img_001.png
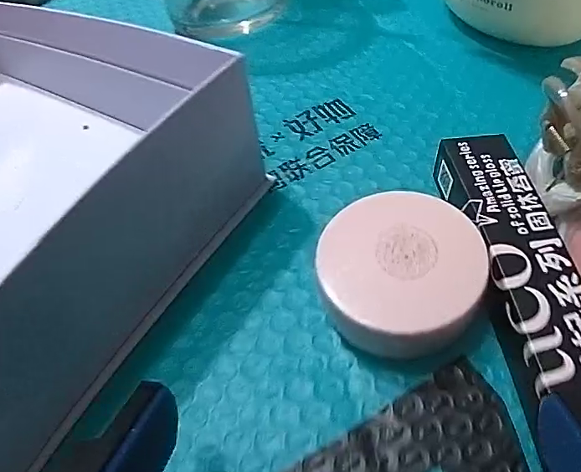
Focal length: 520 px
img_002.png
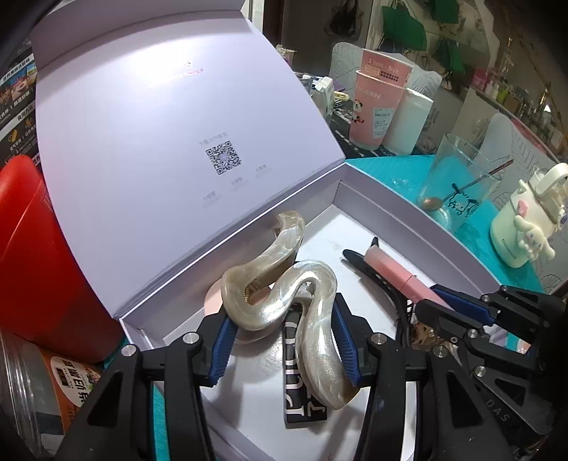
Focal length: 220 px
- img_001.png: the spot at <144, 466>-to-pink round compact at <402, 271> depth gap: 0.05 meters
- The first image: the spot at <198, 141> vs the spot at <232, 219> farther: the spot at <232, 219>
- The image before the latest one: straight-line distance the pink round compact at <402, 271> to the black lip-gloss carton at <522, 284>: 0.03 meters
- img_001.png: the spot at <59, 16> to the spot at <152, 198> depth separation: 0.06 meters
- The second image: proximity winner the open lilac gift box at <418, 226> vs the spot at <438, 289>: the spot at <438, 289>
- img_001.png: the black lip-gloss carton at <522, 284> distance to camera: 0.13 meters
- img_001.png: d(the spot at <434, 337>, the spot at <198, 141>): 0.09 meters
